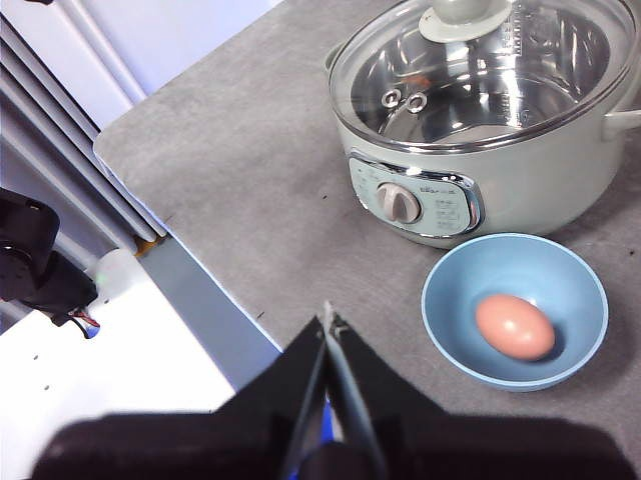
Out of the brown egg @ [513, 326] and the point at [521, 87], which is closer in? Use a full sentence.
Out of the brown egg @ [513, 326] and the point at [521, 87], closest to the camera is the brown egg @ [513, 326].
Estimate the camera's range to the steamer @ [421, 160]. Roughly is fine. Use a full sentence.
Relative to the camera, the steamer @ [421, 160] sits at a depth of 33 centimeters.
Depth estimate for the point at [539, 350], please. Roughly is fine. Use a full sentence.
The camera sees the point at [539, 350] at a depth of 32 centimeters.
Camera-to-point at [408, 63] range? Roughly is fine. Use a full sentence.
From the look of it, the point at [408, 63] is 44 centimeters from the camera.
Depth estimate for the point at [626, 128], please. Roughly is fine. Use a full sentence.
The distance from the camera to the point at [626, 128] is 31 centimeters.
